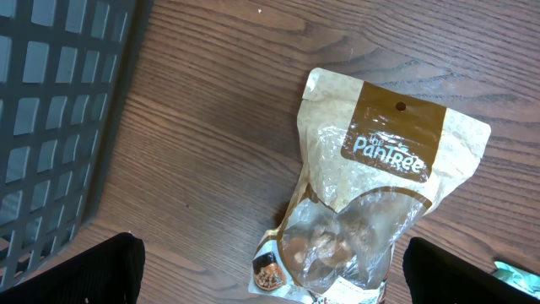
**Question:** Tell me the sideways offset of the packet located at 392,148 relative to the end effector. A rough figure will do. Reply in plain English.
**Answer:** Centering the tool tip on the packet located at 392,148 calls for a sideways translation of 9 cm right.

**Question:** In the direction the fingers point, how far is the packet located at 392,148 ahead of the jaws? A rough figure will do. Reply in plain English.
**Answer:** The axial distance from the jaws to the packet located at 392,148 is 12 cm.

